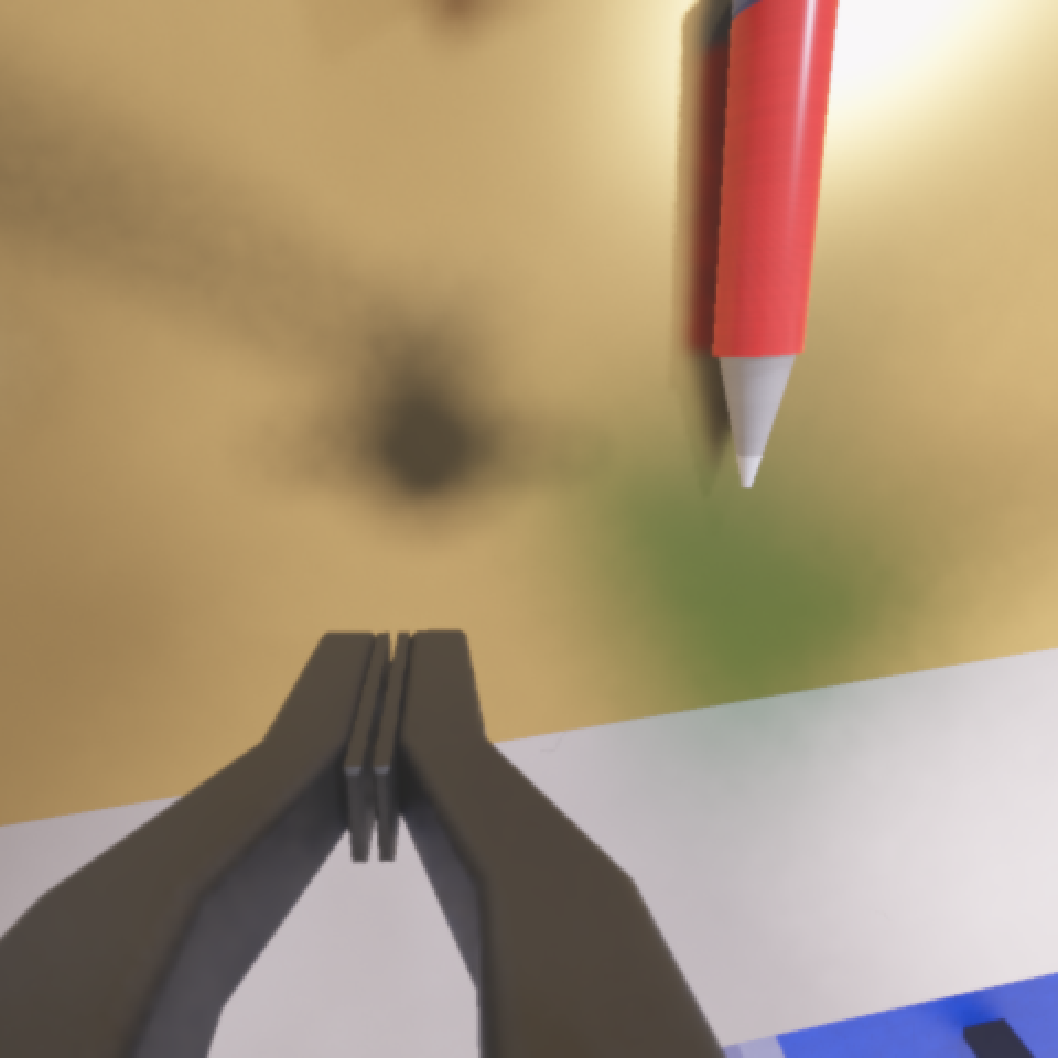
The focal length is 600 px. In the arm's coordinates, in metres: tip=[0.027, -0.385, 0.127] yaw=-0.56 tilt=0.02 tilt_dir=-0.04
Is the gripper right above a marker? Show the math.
Marker: pixel (770, 203)
Going straight down, the gripper lands at: (413, 548)
Offset right in the picture ~ 0.067 m
Offset up in the picture ~ 0.070 m
Picture right, in the arm's axes = (cos(yaw), sin(yaw)) = (cos(-0.56), sin(-0.56)) = (0.847, -0.531)
Picture up, in the arm's axes = (-sin(yaw), cos(yaw)) = (0.531, 0.847)
Move = offset right * picture right + offset up * picture up = 0.067 * (0.847, -0.531) + 0.070 * (0.531, 0.847) = (0.094, 0.024) m
New position = tip + move = (0.027, -0.385) + (0.094, 0.024) = (0.121, -0.361) m
Length of the move = sqrt(0.094**2 + 0.024**2) = 0.097 m
Lined up (within 0.02 m)? 0.097 >= 0.02, so no
